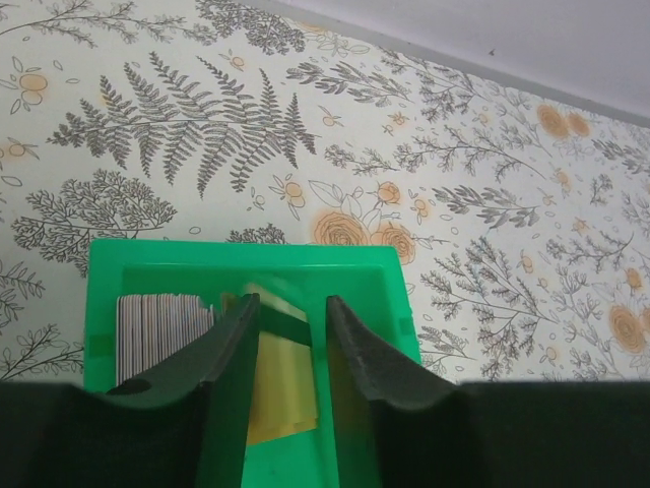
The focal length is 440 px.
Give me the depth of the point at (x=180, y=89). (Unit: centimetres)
Close to 26.6 cm.
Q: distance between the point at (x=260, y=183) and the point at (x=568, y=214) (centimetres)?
28.4 cm
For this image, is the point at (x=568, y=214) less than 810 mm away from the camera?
yes
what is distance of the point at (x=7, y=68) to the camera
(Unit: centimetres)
It's 22.3 cm away.
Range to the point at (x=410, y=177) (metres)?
0.327 m, roughly.
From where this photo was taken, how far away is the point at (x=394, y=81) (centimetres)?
The depth is 36.1 cm.
